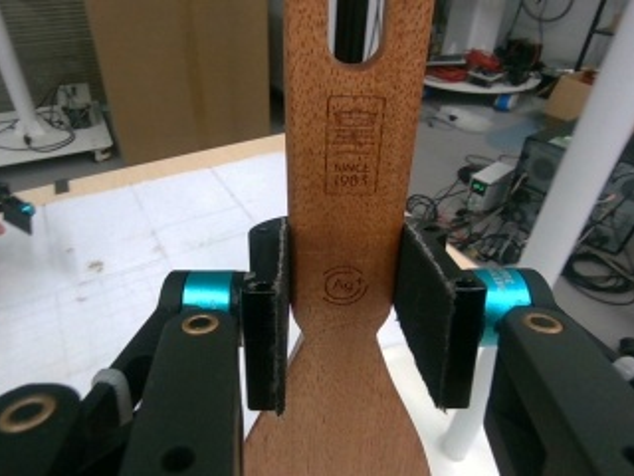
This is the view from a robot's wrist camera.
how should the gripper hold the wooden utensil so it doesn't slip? squeeze firmly on both sides of the handle
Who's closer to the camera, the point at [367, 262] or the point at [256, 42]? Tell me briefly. The point at [367, 262] is the nearer one.
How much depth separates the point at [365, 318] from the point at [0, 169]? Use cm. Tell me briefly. 177.9 cm behind.
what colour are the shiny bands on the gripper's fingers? bright blue-teal
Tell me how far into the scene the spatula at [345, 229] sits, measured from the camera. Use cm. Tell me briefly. Approximately 9.1 cm.
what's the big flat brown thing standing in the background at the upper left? a cardboard sheet or box
